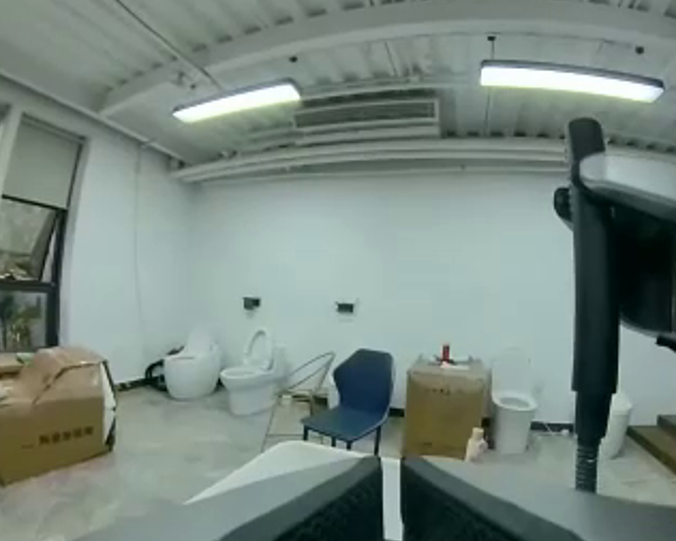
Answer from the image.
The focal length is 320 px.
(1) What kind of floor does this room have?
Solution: The room has a pale grey floor with a smooth, marbled look.
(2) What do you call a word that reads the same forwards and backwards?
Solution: A word that reads the same in both directions is called a palindrome.
(3) What's the as-the-crow-flies distance from the spot seen at (587, 306) to the spot at (550, 195)? Give it in meters. No need to be exact. Number only.
Solution: 3.1
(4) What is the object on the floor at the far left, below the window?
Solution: It is a large brown cardboard box.
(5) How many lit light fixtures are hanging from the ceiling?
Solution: Two light fixtures.
(6) Report the depth value at the spot at (225, 140). Give it in meters. No need to be exact. Number only.
Solution: 3.5
